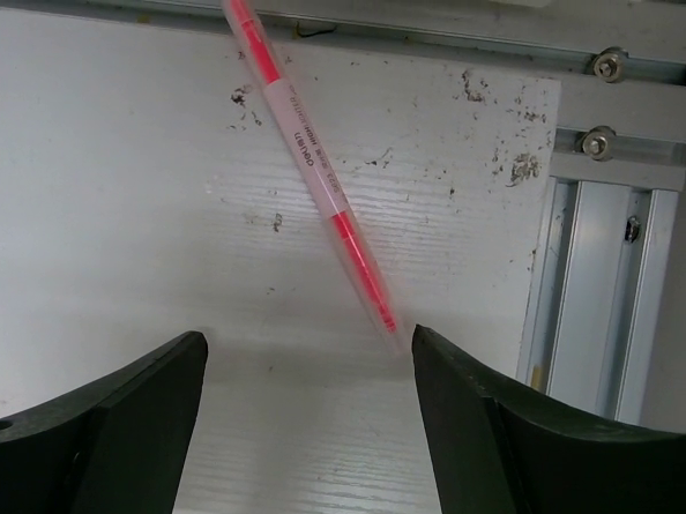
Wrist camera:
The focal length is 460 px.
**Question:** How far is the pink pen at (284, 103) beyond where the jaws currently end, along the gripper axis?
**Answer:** 6.9 centimetres.

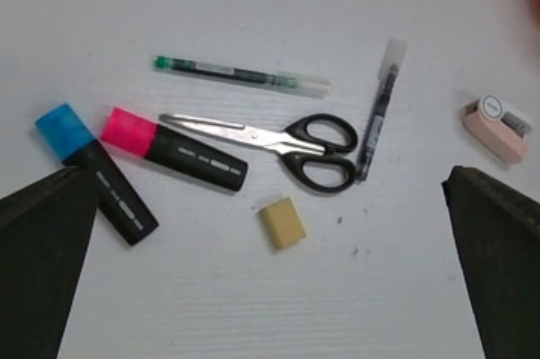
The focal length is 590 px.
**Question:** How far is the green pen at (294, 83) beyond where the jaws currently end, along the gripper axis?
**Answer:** 23.9 centimetres.

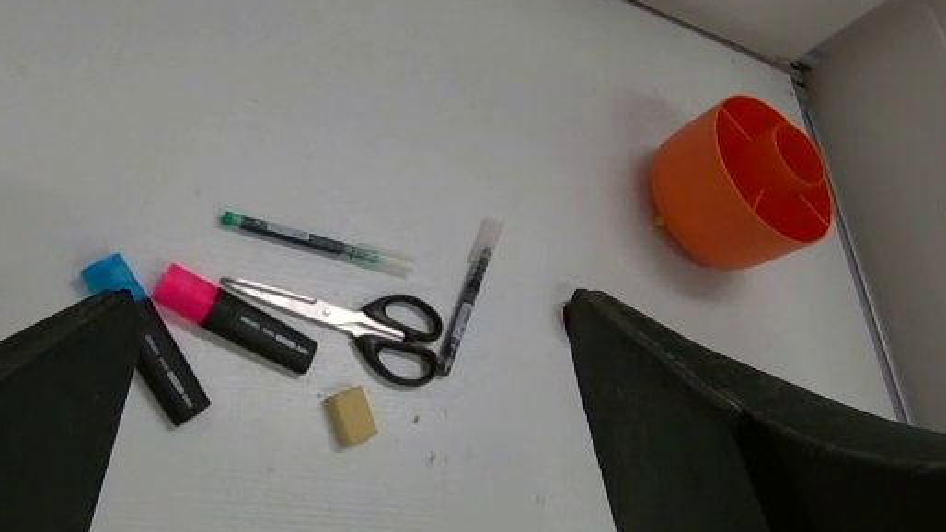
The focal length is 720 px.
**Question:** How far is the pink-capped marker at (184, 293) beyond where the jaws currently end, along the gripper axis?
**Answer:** 15.5 centimetres.

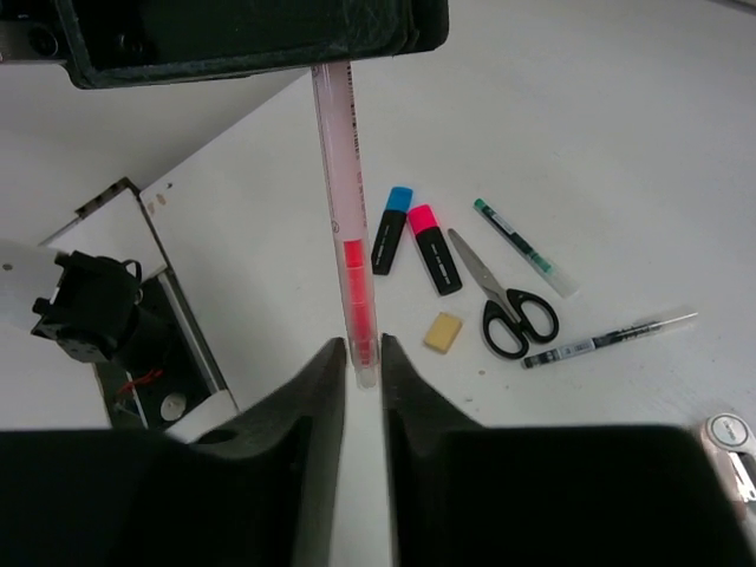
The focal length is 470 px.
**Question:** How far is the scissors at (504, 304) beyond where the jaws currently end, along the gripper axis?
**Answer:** 17.9 centimetres.

